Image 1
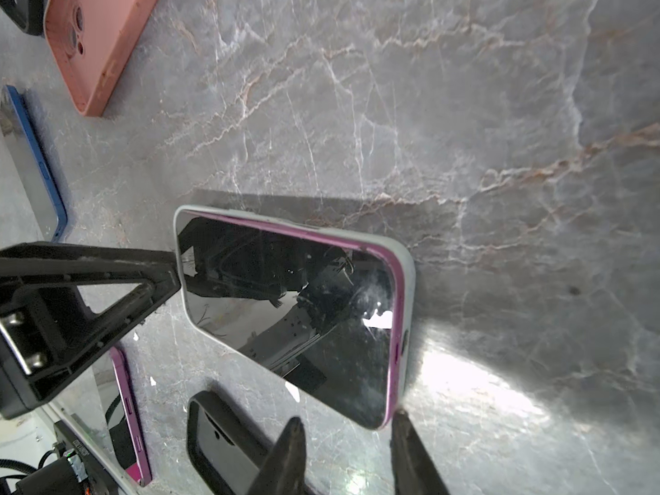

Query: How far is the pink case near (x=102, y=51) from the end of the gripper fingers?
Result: 0.275 metres
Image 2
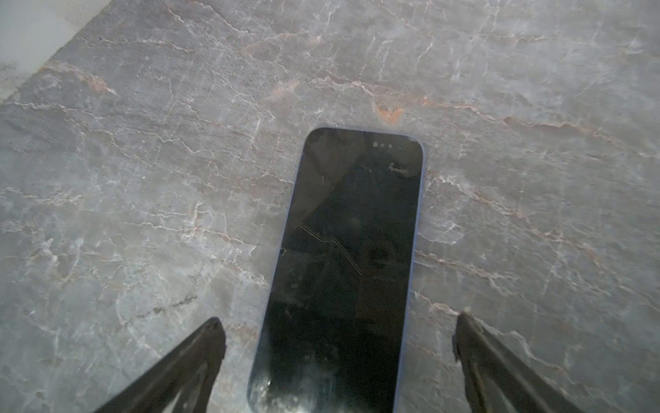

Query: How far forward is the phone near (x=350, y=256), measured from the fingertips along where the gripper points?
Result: 0.035 metres
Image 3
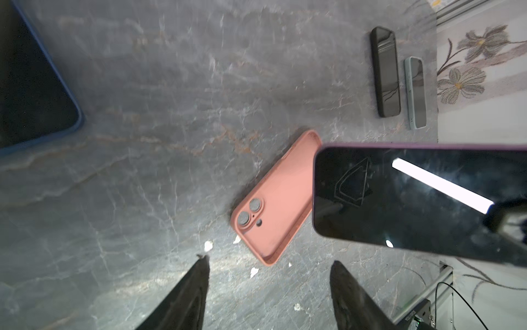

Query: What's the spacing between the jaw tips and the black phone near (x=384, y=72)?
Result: 0.382 metres
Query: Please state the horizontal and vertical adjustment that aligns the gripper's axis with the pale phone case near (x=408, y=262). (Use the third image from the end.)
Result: 0.025 metres to the right, then 0.035 metres up
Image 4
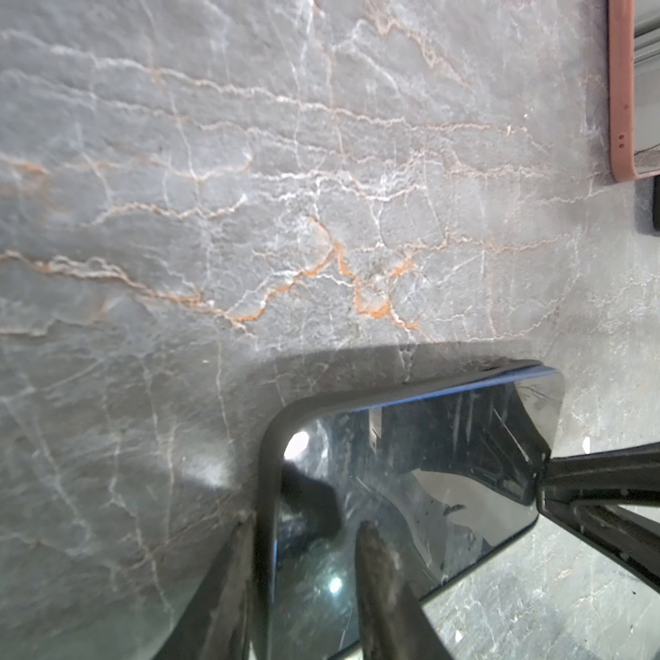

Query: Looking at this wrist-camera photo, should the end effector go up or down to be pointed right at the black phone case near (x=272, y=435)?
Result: up
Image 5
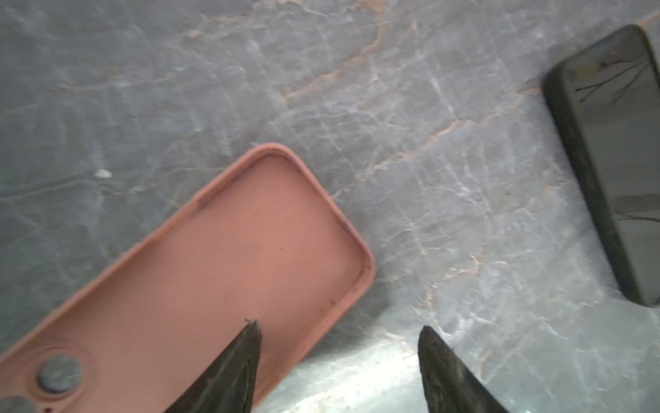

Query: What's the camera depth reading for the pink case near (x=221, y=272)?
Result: 0.097 metres
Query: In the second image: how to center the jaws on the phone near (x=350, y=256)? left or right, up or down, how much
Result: 0.008 metres to the right, then 0.006 metres up
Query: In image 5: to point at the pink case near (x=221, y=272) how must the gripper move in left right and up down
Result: 0.048 metres to the left, then 0.020 metres up
